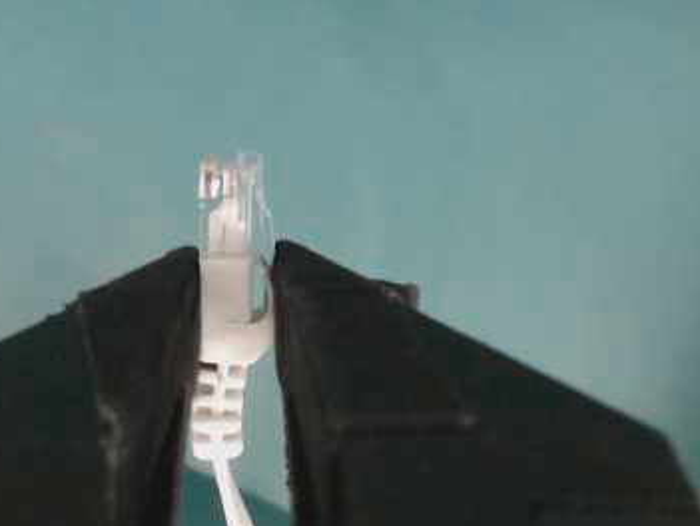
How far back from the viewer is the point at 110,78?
22.3 cm

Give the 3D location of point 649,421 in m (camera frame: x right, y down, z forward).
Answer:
(0.052, 0.028, 0.233)

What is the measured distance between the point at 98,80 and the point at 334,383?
0.138 metres

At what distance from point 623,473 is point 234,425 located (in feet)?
0.295

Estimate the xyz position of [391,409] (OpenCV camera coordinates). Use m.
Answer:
(0.003, 0.010, 0.093)

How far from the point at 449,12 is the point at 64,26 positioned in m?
0.066

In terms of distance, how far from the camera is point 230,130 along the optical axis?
22.4cm

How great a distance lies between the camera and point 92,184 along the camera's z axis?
8.96 inches

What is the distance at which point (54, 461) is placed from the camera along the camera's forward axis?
80 millimetres

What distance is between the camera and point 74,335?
0.105 m

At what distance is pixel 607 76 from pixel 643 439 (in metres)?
0.139

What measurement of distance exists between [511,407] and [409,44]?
0.134 m

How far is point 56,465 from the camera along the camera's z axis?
0.079 meters

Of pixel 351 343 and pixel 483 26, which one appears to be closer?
pixel 351 343

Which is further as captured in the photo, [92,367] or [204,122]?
[204,122]

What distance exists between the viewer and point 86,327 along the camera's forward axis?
0.108m

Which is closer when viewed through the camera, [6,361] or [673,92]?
[6,361]

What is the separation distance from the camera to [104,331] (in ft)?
0.355

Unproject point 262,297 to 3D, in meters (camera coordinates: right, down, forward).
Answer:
(-0.011, 0.004, 0.159)

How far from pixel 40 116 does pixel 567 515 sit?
0.166 metres

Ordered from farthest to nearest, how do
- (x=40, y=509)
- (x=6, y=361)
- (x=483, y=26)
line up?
1. (x=483, y=26)
2. (x=6, y=361)
3. (x=40, y=509)

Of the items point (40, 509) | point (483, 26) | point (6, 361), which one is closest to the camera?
point (40, 509)

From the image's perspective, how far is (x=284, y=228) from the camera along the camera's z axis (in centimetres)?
22.7
